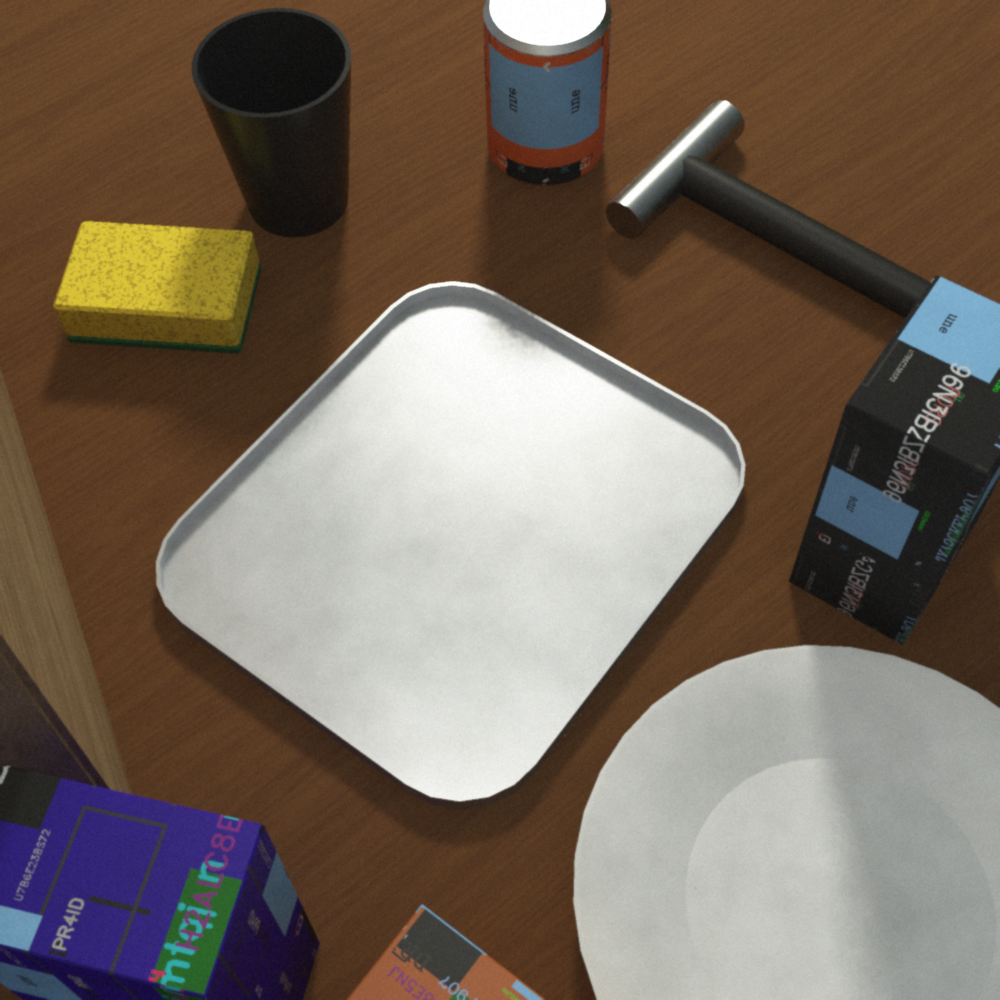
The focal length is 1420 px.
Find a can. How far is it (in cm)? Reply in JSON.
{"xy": [546, 86], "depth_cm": 81.4}
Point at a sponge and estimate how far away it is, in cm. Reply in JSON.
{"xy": [159, 287], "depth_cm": 80.5}
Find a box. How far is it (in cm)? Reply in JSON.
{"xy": [909, 465], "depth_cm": 60.6}
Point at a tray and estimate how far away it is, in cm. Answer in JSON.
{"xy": [452, 540], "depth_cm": 74.9}
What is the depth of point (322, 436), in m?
0.785
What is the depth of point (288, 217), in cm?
84.9
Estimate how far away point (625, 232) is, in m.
0.859
